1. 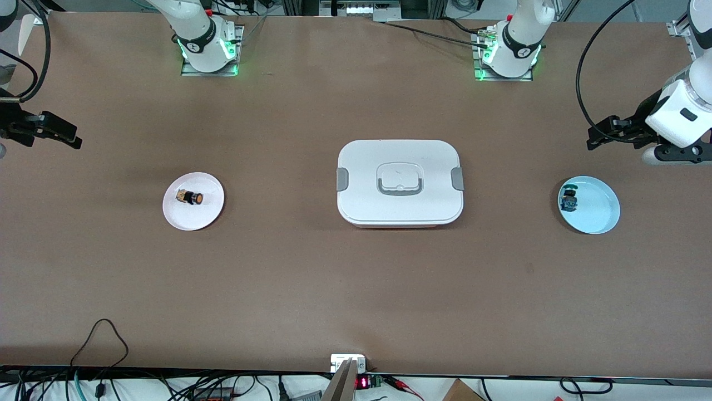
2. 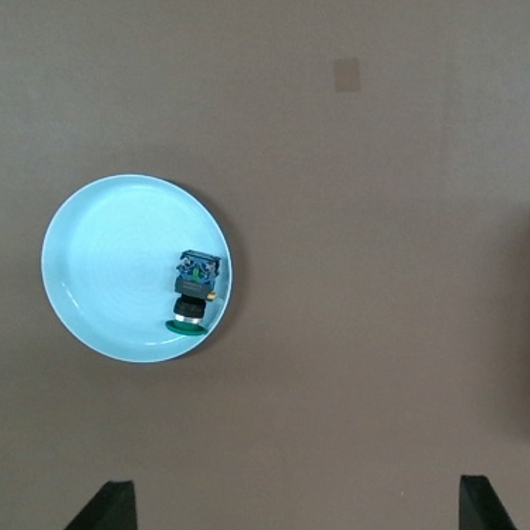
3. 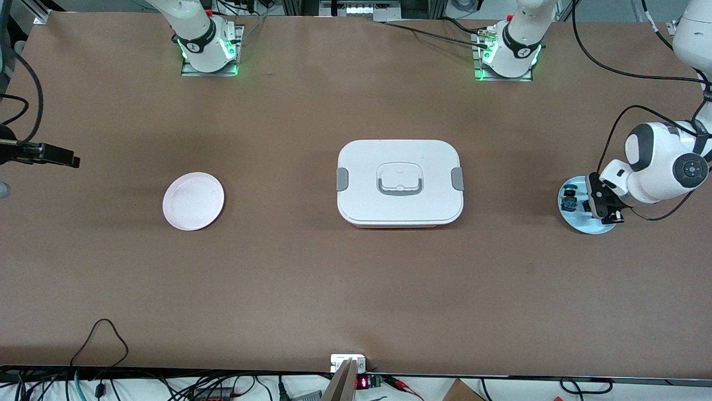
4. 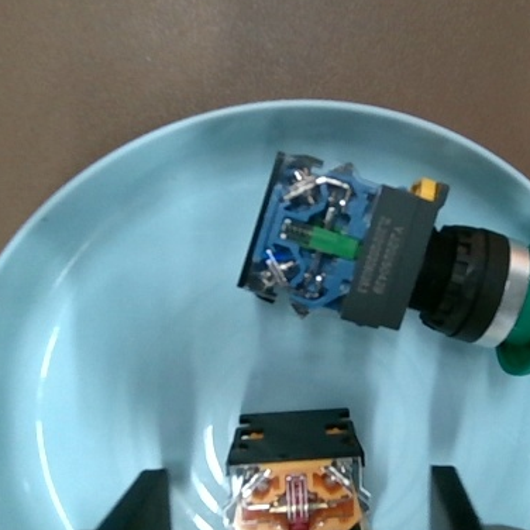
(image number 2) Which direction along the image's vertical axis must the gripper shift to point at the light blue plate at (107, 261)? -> Head up to aim at the light blue plate at (107, 261).
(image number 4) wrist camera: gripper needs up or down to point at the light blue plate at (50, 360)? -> It's up.
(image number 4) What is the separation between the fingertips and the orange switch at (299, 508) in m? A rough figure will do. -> I'd put it at 0.03 meters.
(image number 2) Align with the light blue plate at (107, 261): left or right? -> Left.
